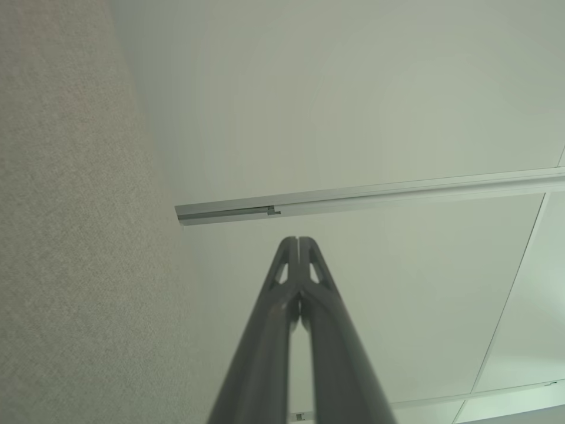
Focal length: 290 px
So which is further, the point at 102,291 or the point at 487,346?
point at 487,346
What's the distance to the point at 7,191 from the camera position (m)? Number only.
0.165
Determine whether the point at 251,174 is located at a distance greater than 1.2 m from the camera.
No
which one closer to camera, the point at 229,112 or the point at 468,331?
point at 229,112
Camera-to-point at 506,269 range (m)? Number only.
0.863
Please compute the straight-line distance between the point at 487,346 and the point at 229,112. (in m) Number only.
1.235
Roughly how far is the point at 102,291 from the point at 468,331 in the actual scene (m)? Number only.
1.176
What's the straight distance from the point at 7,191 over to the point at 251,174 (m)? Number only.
0.550
